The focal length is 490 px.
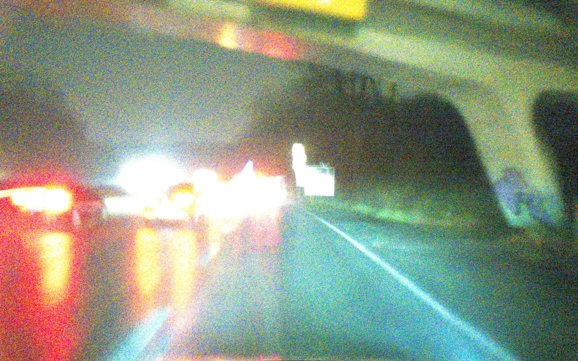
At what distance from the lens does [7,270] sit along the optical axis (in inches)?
321

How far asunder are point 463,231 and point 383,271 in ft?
33.3

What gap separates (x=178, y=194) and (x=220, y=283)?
8.54 m

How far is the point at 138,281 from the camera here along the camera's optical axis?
7408 mm

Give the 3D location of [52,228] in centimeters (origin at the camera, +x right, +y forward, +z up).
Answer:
(-704, 1417, -141)

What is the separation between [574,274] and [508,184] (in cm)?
882

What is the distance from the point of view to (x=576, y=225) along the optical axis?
44.6ft

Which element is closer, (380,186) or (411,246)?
(411,246)

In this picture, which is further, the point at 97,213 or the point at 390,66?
the point at 97,213

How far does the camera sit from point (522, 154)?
1696cm

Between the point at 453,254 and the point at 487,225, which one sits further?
the point at 487,225

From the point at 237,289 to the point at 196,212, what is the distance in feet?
31.5

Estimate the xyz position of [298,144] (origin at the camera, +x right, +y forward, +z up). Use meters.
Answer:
(0.38, 41.53, 2.67)

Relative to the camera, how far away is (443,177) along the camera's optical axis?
24.3 meters

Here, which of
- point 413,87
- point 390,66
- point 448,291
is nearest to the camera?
point 448,291

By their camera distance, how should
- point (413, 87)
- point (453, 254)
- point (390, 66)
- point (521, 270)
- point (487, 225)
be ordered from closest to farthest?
point (521, 270) < point (453, 254) < point (390, 66) < point (413, 87) < point (487, 225)

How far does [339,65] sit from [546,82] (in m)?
7.36

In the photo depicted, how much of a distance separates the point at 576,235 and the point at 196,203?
36.7 ft

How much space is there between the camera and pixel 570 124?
1043 inches

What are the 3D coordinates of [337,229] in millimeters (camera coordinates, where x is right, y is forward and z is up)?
(1345, 15126, -1535)

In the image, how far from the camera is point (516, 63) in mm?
16541

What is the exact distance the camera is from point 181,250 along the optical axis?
10700 millimetres

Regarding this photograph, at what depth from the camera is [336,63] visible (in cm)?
1593
